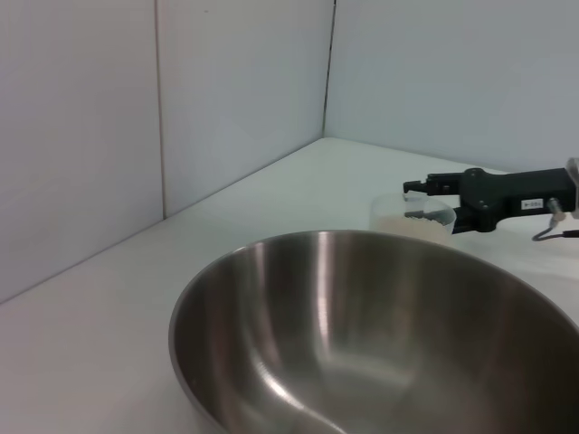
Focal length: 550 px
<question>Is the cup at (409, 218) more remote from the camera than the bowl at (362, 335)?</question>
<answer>Yes.</answer>
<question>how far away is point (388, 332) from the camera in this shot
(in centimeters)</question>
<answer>~39.0 centimeters.</answer>
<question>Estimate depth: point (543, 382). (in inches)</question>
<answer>~12.4 inches.</answer>
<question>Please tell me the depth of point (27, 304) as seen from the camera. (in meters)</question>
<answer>~0.445 meters.</answer>
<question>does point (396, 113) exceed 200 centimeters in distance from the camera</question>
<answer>No.</answer>
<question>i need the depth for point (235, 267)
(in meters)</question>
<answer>~0.354 meters.</answer>
